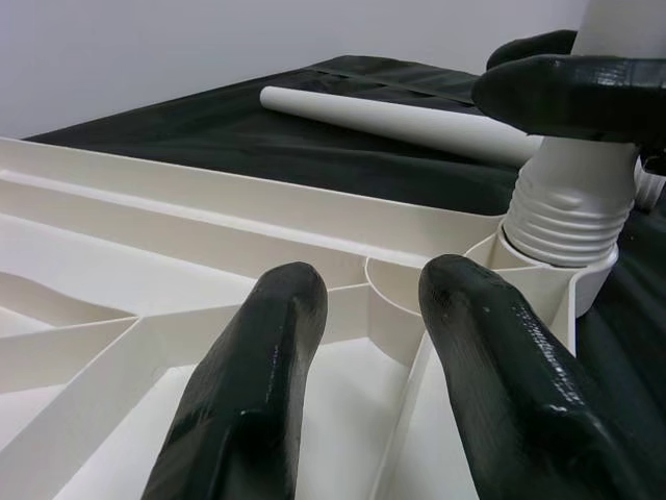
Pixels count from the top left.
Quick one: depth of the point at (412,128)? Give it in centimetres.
36.1 centimetres
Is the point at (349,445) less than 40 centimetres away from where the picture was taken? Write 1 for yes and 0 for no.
1
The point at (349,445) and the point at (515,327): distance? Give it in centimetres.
10.8 centimetres
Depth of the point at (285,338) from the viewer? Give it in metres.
0.066 metres
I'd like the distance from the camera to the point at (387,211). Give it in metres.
0.232 metres
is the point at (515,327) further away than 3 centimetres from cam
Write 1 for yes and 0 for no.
1
